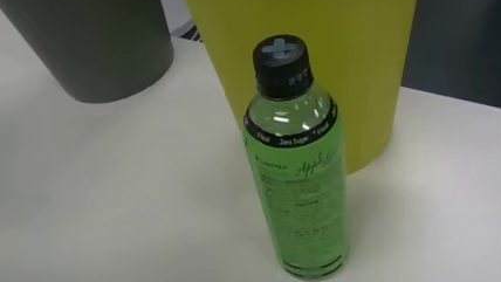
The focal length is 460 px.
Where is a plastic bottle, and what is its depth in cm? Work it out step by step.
Pixel: (299, 191)
Opposite edges: (251, 166), (343, 147)
Apparent size = √((343 − 251)² + (166 − 147)²) = 94 px
True size ≈ 5.7 cm
Depth = focal length × true size ÷ apparent size = 460 × 5.7 ÷ 94 = 27.9 cm
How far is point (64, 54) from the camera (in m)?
0.520
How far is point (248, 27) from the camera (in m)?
0.310
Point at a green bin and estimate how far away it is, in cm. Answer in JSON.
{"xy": [233, 15], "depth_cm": 30.7}
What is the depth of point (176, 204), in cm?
45.9
